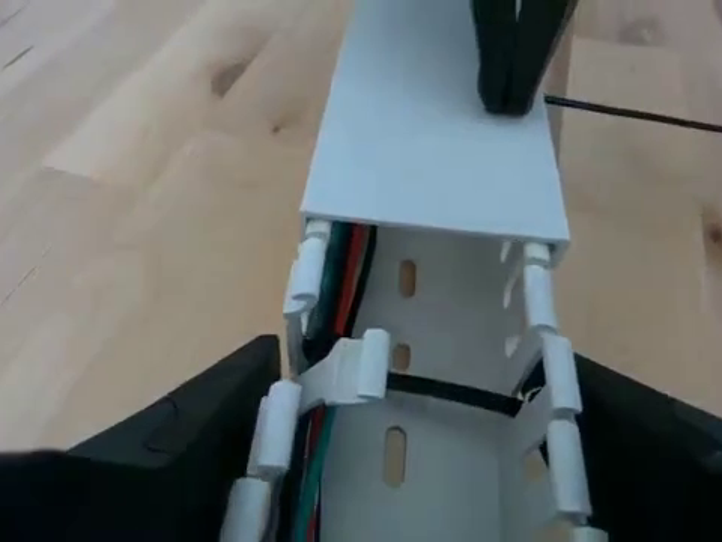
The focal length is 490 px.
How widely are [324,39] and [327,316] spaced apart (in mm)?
163

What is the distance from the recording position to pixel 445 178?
11.0 cm

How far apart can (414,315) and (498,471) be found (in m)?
0.044

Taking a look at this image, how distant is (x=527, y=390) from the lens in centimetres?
10.6

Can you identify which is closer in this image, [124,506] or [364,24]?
[124,506]

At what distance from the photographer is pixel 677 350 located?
0.128m

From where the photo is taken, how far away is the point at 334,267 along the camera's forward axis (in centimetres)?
11.8

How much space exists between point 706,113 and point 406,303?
0.500ft

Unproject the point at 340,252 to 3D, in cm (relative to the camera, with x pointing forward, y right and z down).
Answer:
(11.9, -0.5, -0.5)

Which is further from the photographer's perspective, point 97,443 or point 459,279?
point 459,279

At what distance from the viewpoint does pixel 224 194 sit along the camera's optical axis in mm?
165

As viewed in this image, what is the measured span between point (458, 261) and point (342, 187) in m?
0.050

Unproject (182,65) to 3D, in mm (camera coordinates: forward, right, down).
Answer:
(211, -78, -89)

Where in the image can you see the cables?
(333, 279)

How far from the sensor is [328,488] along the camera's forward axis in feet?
0.352

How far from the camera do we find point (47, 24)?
0.746 feet

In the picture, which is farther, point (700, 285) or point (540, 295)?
point (700, 285)

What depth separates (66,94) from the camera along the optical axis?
199 millimetres
